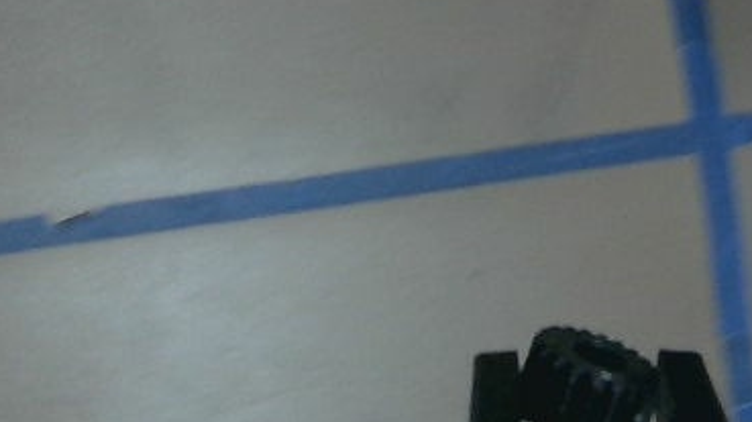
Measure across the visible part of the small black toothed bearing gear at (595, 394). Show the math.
Real span ≈ 2.1 cm
Endpoints: (522, 367), (650, 415)
Apparent span = √((650 - 522)² + (415 - 367)²) = 137 px
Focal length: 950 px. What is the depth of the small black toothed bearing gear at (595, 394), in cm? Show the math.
Distance = focal length × real span / apparent span = 950 × 2.1 / 137 = 14.6 cm
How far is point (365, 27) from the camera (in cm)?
26.4
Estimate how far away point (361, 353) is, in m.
0.28
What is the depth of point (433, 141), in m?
0.27
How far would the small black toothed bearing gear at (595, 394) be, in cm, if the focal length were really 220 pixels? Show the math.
Distance = focal length × real span / apparent span = 220 × 2.1 / 137 = 3.4 cm
